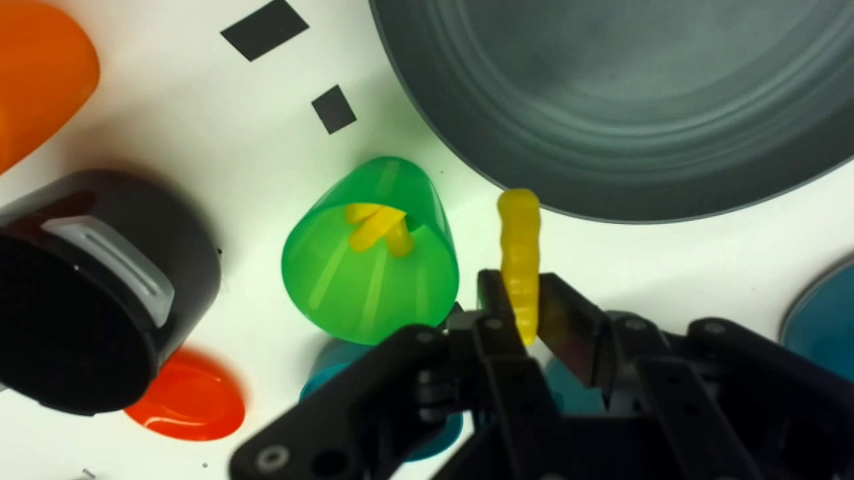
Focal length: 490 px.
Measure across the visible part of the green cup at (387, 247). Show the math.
Real span ~ 7.8 cm
Endpoints: (284, 279), (449, 228)
Span in the image = sqrt((449 - 284)**2 + (279 - 228)**2) = 173 px
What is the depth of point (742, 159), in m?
0.237
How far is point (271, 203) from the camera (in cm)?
28.9
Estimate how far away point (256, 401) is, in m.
0.386
